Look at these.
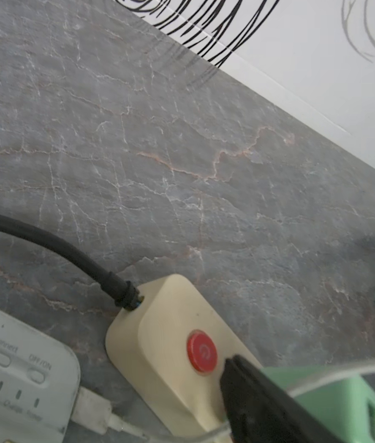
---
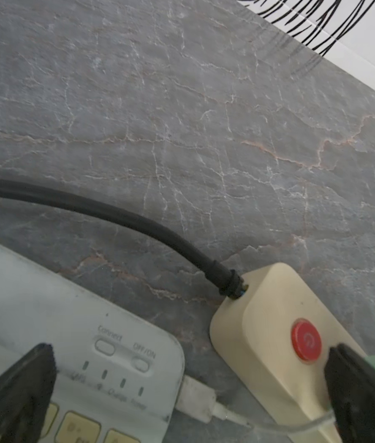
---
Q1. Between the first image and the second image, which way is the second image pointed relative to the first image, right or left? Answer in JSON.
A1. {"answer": "left"}

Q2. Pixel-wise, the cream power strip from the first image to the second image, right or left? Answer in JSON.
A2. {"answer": "right"}

